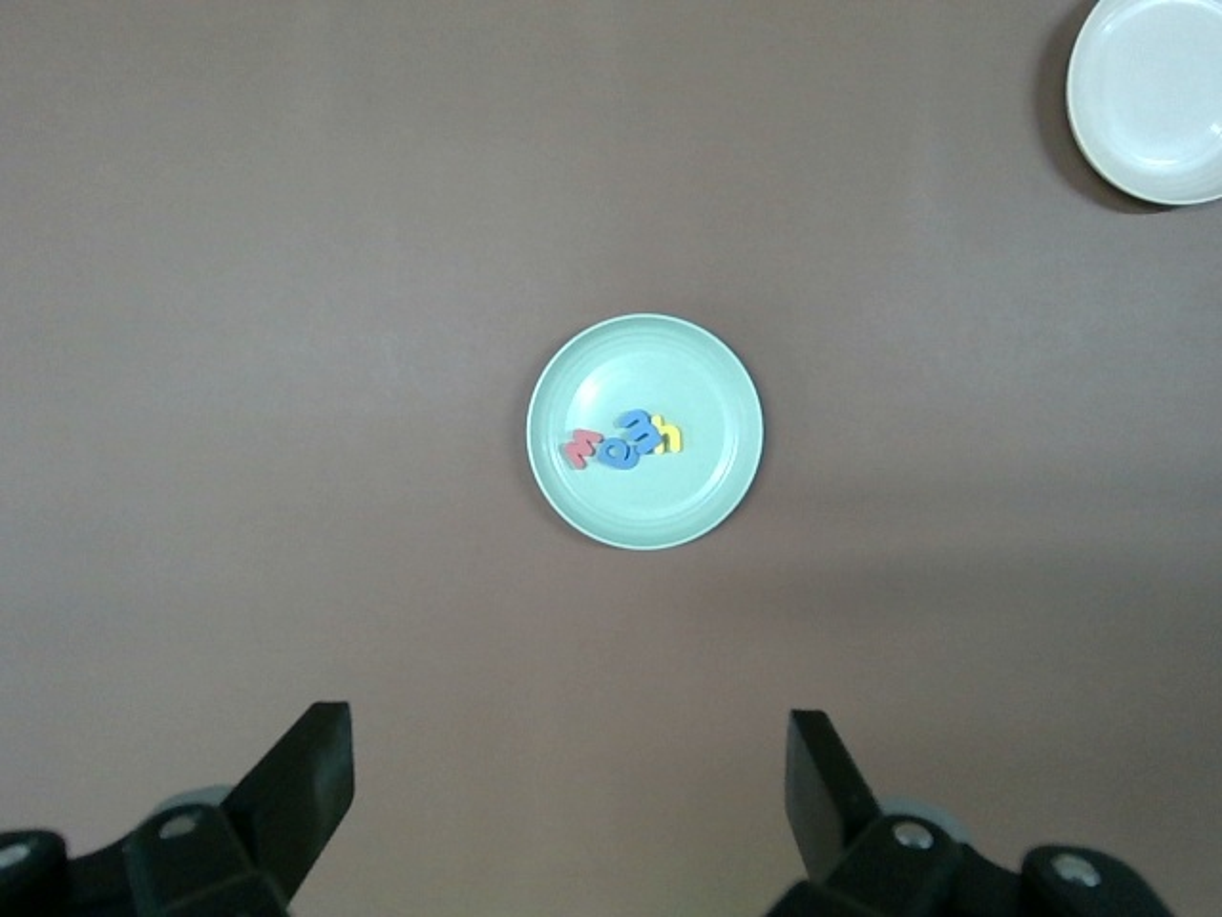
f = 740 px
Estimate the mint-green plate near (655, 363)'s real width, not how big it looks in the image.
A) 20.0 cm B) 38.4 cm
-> A
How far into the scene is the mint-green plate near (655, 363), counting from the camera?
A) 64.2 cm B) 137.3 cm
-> A
